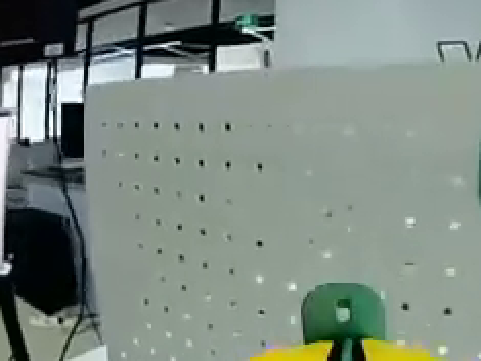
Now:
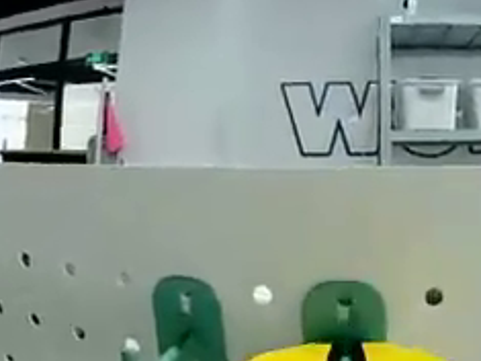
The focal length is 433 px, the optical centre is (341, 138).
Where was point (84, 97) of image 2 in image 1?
[240, 57]
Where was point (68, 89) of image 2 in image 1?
[222, 50]
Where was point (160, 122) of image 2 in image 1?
hidden
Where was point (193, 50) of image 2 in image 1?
[351, 10]
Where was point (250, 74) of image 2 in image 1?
[408, 34]
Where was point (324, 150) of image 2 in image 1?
hidden
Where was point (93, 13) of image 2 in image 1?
out of view
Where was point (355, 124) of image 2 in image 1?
out of view
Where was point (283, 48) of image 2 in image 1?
[439, 8]
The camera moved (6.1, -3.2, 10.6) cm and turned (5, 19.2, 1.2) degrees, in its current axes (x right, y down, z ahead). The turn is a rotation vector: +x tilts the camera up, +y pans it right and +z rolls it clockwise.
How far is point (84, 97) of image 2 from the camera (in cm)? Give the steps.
Same point in image 1: (240, 57)
Lens distortion: too large to triangulate
Estimated depth ≈ 327.6 cm
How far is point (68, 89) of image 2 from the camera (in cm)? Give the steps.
Same point in image 1: (222, 50)
Lens distortion: too large to triangulate
Estimated depth ≈ 329.6 cm
